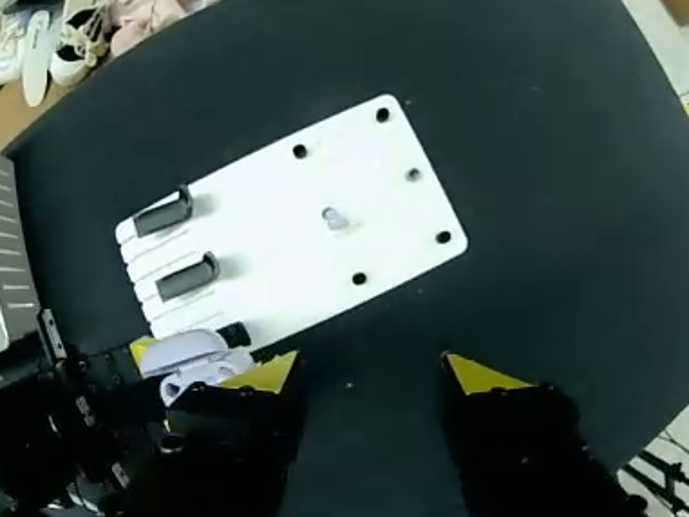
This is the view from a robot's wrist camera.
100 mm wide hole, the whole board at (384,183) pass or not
no
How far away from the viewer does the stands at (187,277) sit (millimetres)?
~288 mm
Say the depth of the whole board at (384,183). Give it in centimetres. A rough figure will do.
~33 cm
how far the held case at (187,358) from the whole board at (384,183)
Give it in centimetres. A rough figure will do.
~22 cm
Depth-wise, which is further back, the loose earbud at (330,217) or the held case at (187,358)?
the loose earbud
